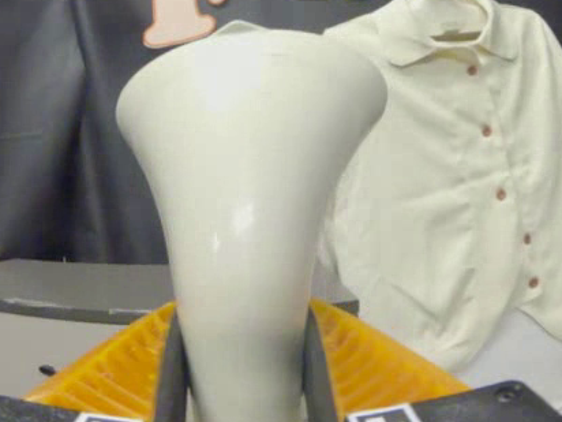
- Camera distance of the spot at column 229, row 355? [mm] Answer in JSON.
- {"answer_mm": 119}
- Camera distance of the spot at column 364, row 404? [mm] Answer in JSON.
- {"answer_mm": 92}
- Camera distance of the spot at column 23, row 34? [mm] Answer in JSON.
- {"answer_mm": 720}
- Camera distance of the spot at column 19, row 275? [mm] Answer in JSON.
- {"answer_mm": 545}
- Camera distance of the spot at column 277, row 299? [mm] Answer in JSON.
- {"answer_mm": 122}
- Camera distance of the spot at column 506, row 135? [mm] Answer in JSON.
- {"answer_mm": 525}
